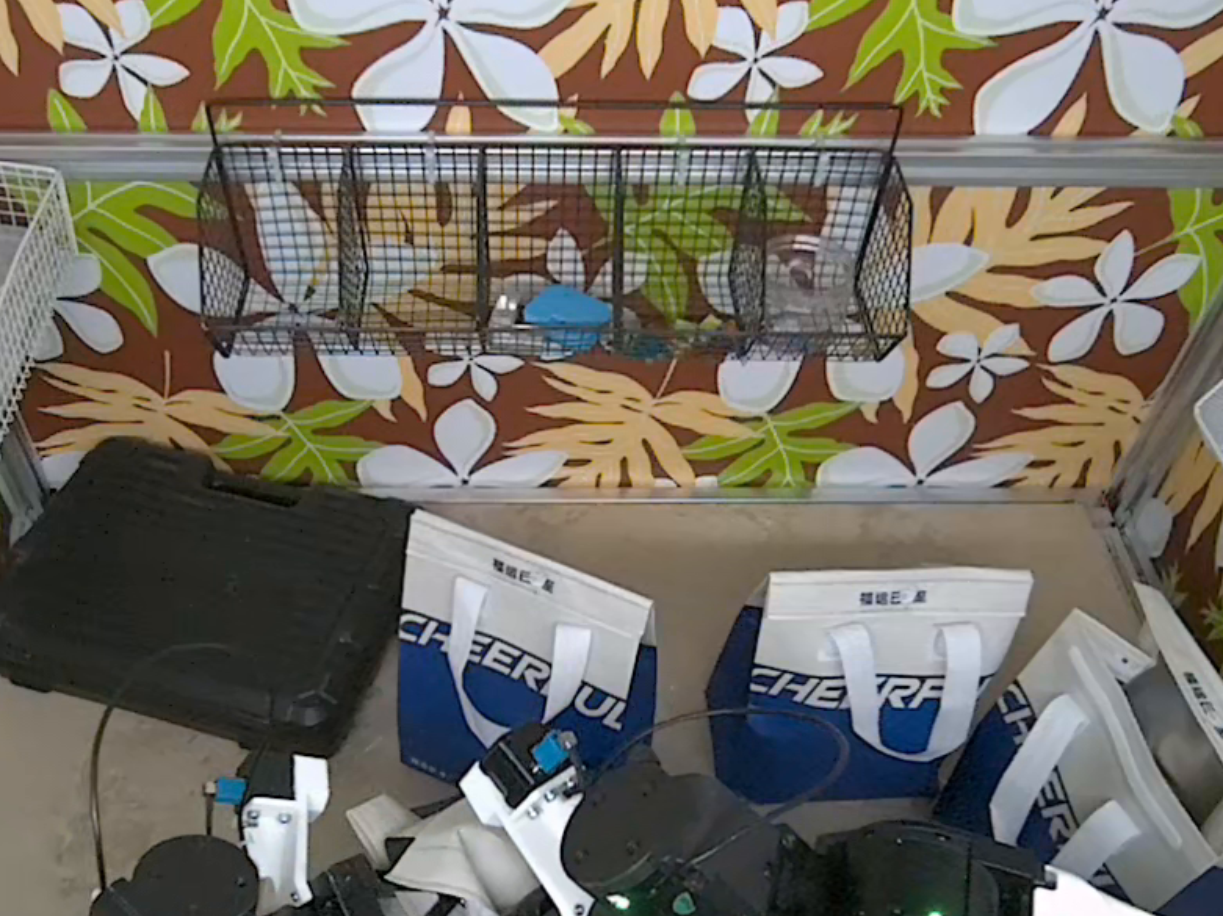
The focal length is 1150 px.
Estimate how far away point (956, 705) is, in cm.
85.1
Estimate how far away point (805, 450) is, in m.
1.229
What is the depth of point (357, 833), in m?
0.676
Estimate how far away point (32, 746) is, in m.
1.046
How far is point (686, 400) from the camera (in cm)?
117.7
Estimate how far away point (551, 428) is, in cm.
123.2
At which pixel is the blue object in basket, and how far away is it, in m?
(569, 315), 0.964 m
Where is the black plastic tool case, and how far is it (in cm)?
(218, 602), 104.8 cm
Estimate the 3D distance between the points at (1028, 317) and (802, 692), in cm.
49.2
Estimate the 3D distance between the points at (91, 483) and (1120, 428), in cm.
106.7
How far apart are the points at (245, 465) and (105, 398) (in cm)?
15.7
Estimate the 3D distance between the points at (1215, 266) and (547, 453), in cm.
65.3
